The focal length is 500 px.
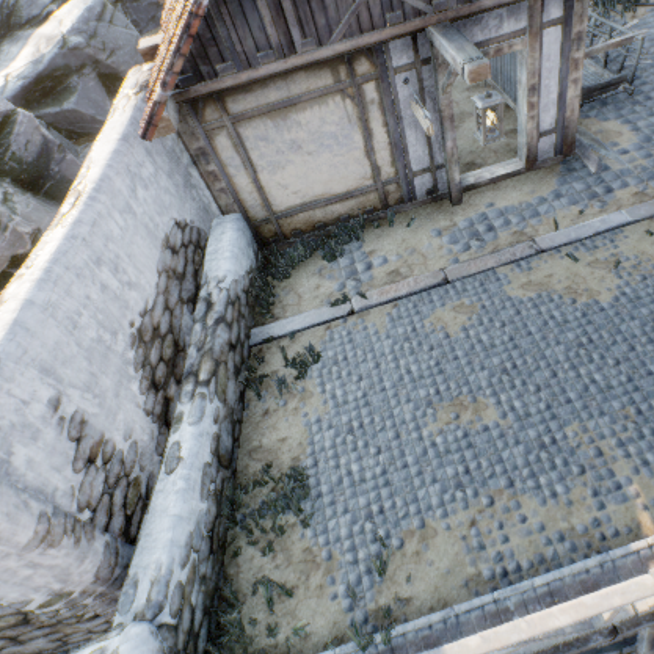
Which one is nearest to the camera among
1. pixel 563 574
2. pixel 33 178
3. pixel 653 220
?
pixel 563 574

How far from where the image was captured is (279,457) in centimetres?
631

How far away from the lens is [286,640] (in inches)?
201

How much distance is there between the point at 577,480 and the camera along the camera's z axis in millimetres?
5147

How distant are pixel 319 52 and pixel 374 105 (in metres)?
1.24

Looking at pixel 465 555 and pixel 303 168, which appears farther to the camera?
pixel 303 168

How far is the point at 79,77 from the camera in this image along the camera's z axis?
488 inches

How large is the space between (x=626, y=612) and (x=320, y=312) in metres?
4.79

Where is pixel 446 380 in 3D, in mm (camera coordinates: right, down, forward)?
(1504, 635, 6234)

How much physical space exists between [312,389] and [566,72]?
5.88 m

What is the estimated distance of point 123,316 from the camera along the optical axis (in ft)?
18.1

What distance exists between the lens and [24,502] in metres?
4.06

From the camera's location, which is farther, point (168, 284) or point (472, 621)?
point (168, 284)

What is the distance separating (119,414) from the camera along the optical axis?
17.3ft

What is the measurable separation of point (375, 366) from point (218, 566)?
276 cm

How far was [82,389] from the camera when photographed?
4.81 m

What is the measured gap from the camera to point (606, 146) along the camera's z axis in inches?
307

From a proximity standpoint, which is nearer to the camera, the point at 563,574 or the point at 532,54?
the point at 563,574

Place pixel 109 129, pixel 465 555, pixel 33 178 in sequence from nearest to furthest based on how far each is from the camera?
pixel 465 555, pixel 109 129, pixel 33 178

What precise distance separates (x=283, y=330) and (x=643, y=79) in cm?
848

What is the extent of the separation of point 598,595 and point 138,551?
387 centimetres

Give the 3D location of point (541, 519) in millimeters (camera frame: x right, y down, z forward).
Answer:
(2154, 1885, 5058)

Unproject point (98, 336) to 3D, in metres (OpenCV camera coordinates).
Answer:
(-2.13, 0.05, 5.10)
